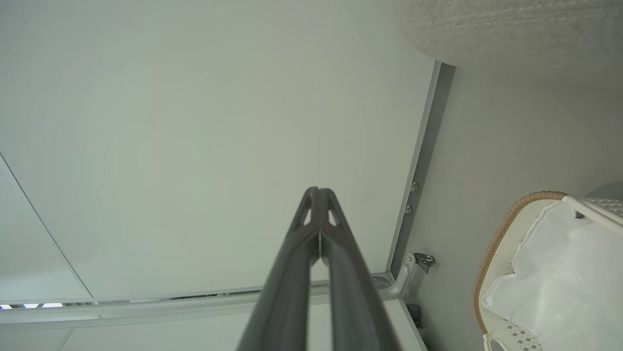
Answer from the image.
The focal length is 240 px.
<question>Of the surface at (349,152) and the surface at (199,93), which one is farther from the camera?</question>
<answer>The surface at (349,152)</answer>
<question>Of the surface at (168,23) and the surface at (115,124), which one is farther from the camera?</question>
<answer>The surface at (115,124)</answer>
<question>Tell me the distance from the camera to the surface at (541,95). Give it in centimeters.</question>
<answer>45 centimetres</answer>
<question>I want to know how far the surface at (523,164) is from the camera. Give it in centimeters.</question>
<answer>50 centimetres</answer>
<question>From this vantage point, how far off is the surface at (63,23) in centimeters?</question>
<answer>49 centimetres</answer>
